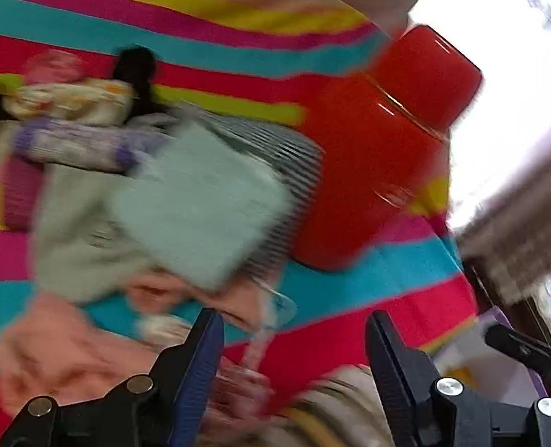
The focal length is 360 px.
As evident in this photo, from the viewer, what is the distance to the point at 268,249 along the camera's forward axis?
9.75 inches

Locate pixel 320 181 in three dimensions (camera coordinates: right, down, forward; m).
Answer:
(0.035, -0.034, 0.280)

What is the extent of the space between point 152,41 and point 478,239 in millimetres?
1299

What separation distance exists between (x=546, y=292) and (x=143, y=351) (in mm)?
2186

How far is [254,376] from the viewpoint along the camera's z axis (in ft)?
0.64

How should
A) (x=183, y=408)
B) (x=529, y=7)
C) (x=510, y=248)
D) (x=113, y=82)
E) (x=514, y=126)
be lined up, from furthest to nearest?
1. (x=510, y=248)
2. (x=514, y=126)
3. (x=529, y=7)
4. (x=113, y=82)
5. (x=183, y=408)

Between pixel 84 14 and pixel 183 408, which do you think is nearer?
pixel 183 408

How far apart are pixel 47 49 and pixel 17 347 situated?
37.8 centimetres

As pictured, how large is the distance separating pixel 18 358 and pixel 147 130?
181 millimetres

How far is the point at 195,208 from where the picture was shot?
225 mm

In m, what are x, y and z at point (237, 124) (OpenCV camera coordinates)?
(-0.027, -0.069, 0.240)

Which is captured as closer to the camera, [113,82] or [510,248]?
[113,82]

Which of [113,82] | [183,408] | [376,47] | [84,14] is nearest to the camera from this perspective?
[183,408]

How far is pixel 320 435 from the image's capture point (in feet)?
0.55

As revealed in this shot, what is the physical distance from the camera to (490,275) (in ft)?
5.46

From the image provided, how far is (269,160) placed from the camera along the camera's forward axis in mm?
231

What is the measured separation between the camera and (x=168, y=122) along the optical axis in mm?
248

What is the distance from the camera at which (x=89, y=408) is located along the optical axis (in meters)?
0.07

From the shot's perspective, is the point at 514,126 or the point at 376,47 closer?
the point at 376,47

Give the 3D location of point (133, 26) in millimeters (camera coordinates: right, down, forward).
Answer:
(-208, -282, 427)

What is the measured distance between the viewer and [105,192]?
0.24 metres

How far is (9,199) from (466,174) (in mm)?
1353

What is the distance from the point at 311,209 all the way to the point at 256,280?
0.07 meters
